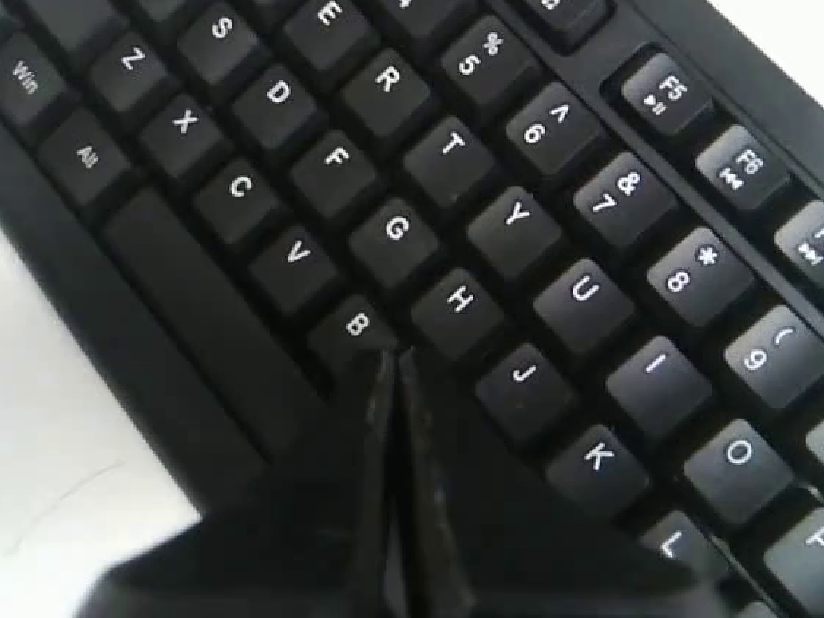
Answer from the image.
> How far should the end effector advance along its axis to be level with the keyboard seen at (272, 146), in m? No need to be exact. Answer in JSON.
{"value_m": 0.05}
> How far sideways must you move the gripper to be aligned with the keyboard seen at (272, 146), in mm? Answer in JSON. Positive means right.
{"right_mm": -25}
